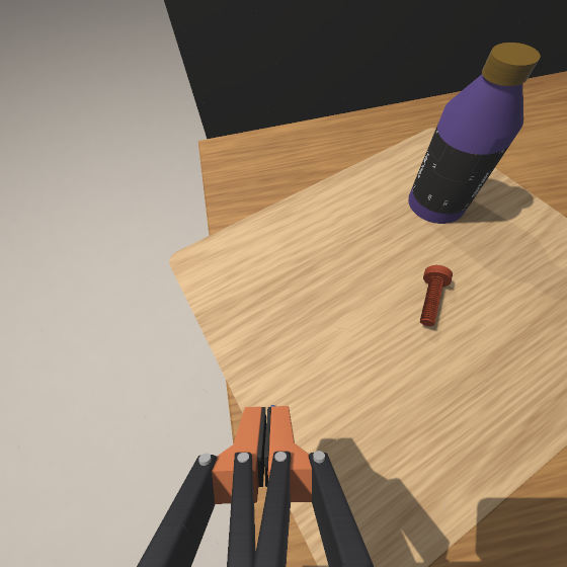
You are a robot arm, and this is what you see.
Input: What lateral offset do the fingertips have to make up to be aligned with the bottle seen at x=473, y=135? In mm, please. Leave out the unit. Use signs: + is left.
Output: -153
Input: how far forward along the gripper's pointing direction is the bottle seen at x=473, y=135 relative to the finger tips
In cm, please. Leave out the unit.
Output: 11.6
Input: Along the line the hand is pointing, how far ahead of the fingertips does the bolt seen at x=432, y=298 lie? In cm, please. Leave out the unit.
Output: 11.2
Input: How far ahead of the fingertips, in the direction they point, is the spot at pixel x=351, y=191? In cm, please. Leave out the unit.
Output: 22.4
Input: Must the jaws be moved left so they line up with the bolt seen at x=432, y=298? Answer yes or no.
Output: no
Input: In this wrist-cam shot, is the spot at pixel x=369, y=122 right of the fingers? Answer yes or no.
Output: yes
